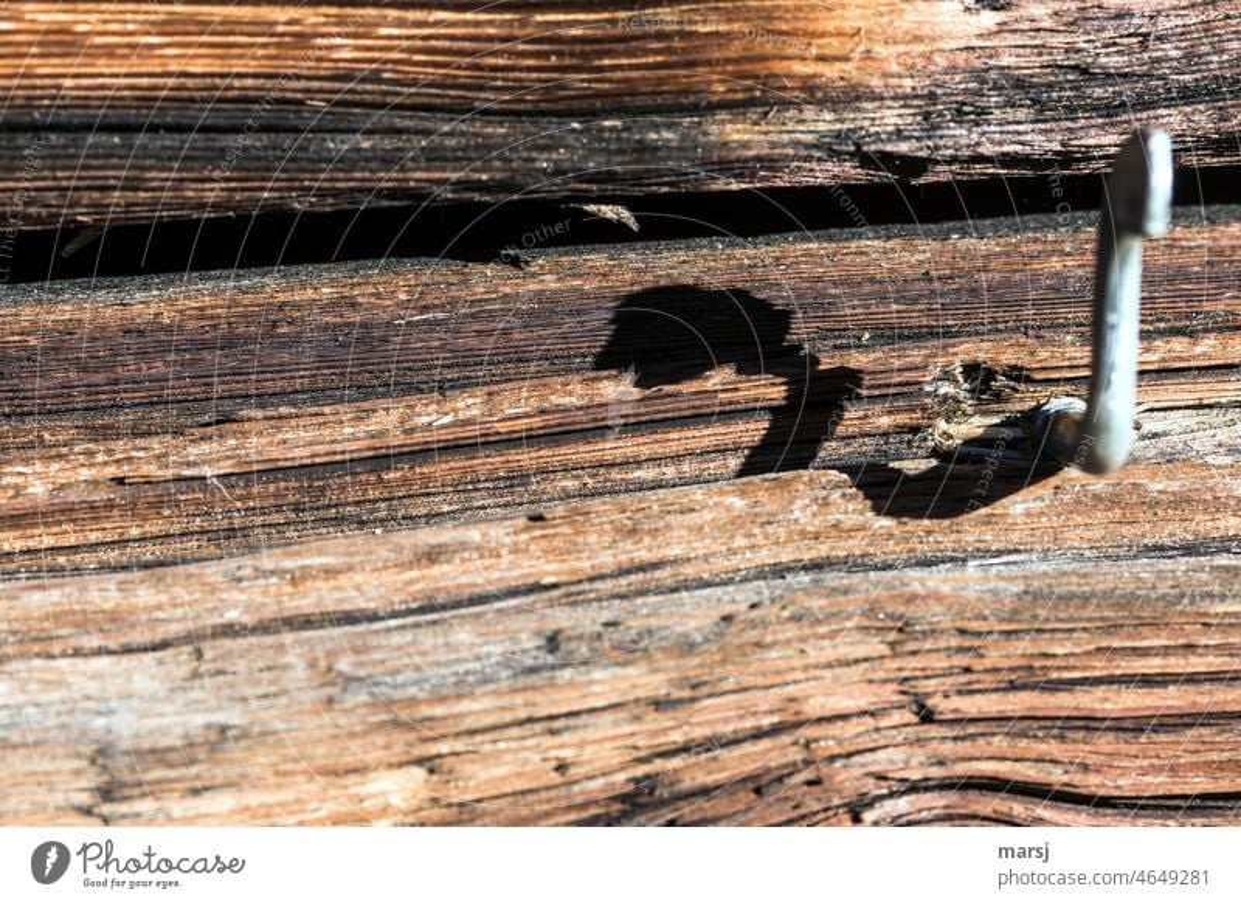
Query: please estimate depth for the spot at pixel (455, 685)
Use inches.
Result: 9.7 in, roughly.
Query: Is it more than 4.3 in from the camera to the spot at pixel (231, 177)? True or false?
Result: True.
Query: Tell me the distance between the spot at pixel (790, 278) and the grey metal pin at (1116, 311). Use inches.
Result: Just about 2.0 in.
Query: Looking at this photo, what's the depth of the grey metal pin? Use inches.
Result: Estimated at 9.4 in.
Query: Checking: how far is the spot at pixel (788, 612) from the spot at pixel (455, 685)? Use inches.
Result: I get 1.9 in.
